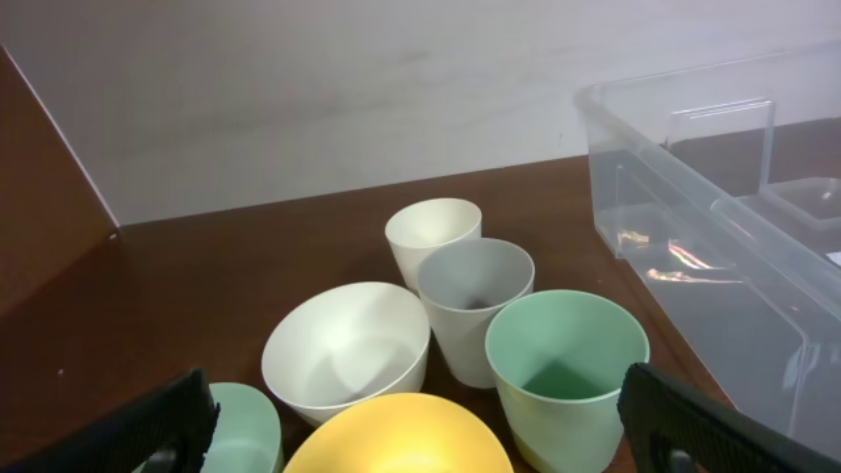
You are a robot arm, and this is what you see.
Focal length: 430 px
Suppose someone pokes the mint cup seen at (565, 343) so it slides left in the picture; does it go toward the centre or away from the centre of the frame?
toward the centre
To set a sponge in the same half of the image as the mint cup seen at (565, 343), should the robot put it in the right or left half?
right
